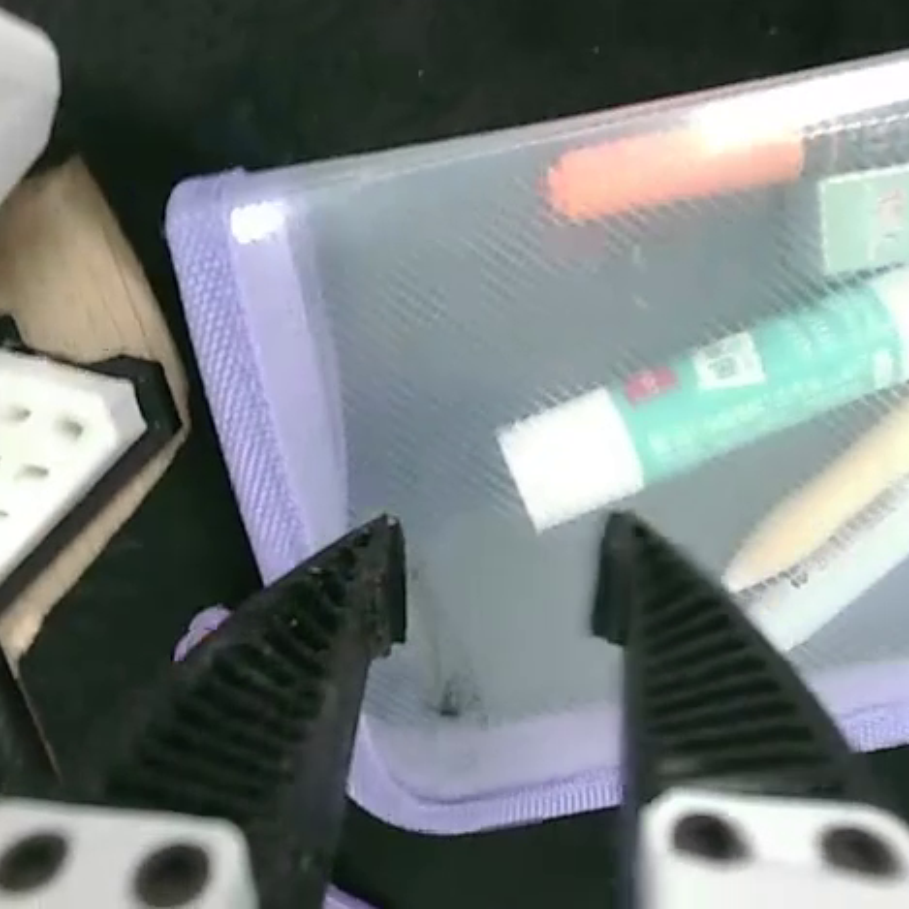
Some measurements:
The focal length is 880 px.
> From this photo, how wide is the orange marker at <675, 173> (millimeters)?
About 13 mm
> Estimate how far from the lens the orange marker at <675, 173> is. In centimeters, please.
About 15.9 cm
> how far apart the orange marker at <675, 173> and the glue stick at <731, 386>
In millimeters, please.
About 41 mm
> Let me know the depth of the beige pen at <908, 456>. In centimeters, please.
About 17.4 cm
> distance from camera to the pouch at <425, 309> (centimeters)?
About 16.4 cm
